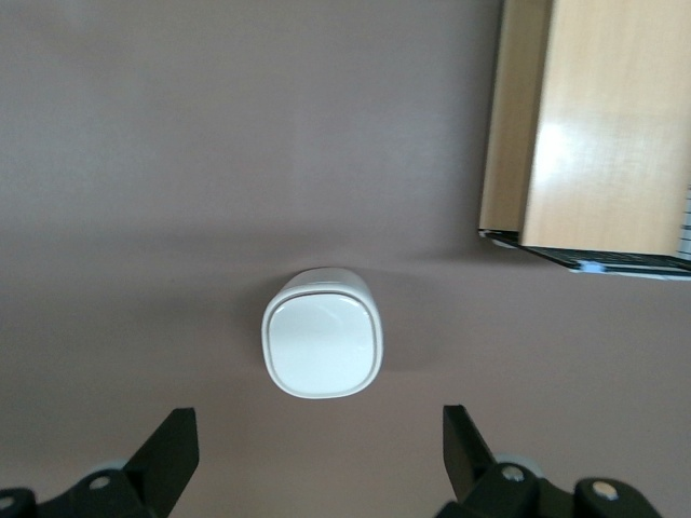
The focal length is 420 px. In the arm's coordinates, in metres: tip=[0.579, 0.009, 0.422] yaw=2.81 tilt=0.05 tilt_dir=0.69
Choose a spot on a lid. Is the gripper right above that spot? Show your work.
Lid: pixel (320, 339)
Spot straight below the gripper: (352, 245)
Gap right in the image ≈ -0.034 m
Gap up in the image ≈ -0.084 m
Image right, in the arm's axes = (cos(yaw), sin(yaw)) = (cos(2.81), sin(2.81)) = (-0.946, 0.326)
Image up, in the arm's axes = (-sin(yaw), cos(yaw)) = (-0.326, -0.946)
Move = gap right × image right + gap up × image up = -0.034 × (-0.946, 0.326) + (-0.084) × (-0.326, -0.946) = (0.060, 0.068) m
Goal = tip + move = (0.579, 0.009) + (0.060, 0.068) = (0.639, 0.077) m
Length of the move = √(0.060² + 0.068²) = 0.091 m
Lined up (within 0.02 m)? 0.091 ≥ 0.02, so no
